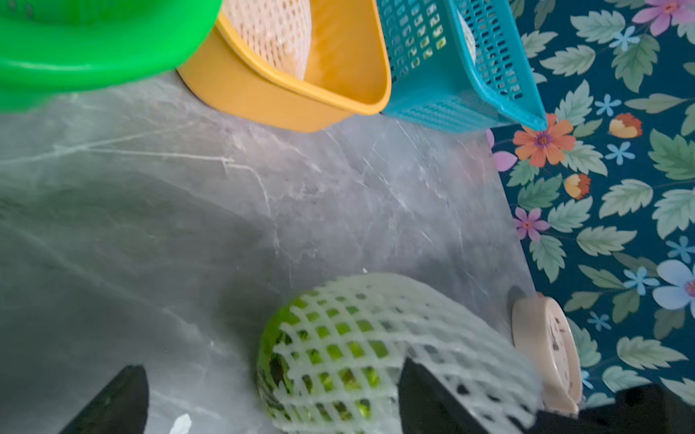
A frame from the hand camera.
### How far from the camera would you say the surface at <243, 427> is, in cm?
roughly 17.8 cm

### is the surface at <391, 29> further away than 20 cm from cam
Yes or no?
yes

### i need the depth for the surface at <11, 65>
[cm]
roughly 5.5 cm

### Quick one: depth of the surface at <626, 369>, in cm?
roughly 67.3 cm

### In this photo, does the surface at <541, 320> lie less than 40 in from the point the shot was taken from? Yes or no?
yes

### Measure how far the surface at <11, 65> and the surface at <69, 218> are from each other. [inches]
roughly 3.9 in

